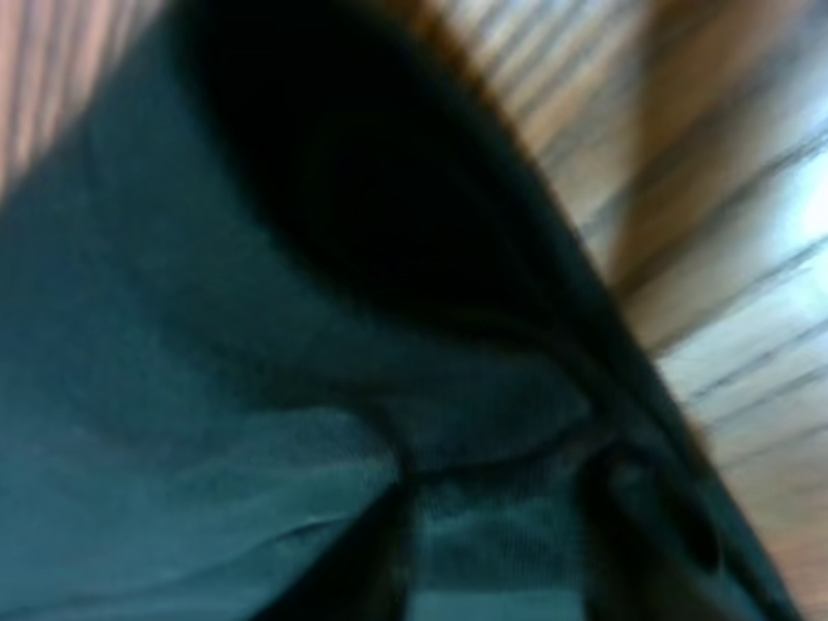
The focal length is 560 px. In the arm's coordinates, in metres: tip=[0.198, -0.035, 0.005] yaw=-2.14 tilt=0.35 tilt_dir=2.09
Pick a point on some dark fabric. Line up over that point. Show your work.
Dark fabric: pixel (311, 411)
Going straight down, the gripper lands at: (493, 496)
Offset right in the image ≈ -0.031 m
Offset up in the image ≈ 0.015 m
Image right, in the arm's axes = (cos(yaw), sin(yaw)) = (cos(-2.14), sin(-2.14)) = (-0.539, -0.842)
Image up, in the arm's axes = (-sin(yaw), cos(yaw)) = (0.842, -0.539)
Move = offset right × image right + offset up × image up = -0.031 × (-0.539, -0.842) + 0.015 × (0.842, -0.539) = (0.029, 0.018) m
New position = tip + move = (0.198, -0.035) + (0.029, 0.018) = (0.227, -0.017) m
Distance to move = √(0.029² + 0.018²) = 0.034 m
Lined up to begin with (within 0.02 m)? 0.034 ≥ 0.02, so no
